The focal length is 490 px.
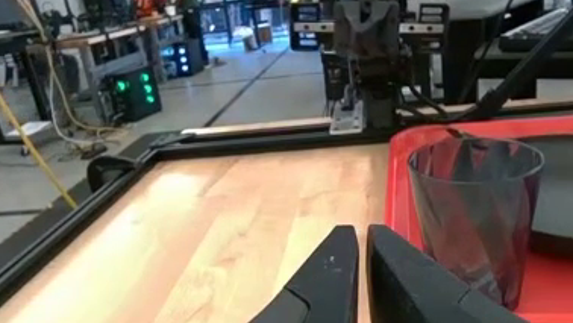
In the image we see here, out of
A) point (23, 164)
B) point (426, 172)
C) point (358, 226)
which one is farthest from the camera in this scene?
point (23, 164)

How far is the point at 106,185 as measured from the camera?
0.692m

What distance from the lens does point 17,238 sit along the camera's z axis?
8.948 feet

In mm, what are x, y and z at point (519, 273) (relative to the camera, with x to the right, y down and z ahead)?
(164, 79, 334)

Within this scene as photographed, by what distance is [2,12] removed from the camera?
14.474 feet

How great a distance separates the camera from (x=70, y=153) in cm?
416.6

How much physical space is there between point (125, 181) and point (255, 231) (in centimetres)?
26.5

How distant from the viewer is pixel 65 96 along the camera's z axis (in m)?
4.716

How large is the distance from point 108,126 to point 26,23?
1.141 meters

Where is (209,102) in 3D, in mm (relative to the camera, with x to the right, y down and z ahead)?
(-747, -581, 4920)

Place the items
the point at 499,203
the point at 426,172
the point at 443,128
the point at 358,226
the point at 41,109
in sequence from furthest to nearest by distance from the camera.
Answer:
the point at 41,109, the point at 443,128, the point at 358,226, the point at 426,172, the point at 499,203

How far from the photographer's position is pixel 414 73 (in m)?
0.729

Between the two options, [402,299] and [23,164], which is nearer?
[402,299]

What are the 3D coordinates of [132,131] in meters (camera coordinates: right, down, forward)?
(-1.357, -0.267, 4.449)

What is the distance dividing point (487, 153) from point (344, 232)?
28.8cm

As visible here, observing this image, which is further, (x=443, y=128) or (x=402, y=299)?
(x=443, y=128)

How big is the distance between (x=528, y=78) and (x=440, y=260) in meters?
0.475

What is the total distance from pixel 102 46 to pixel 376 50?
5.109m

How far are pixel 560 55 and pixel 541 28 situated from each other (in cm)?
9.0

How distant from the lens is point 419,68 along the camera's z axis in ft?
2.489

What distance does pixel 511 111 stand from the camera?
2.505ft

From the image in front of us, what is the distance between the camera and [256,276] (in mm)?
447

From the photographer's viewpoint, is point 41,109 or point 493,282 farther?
point 41,109
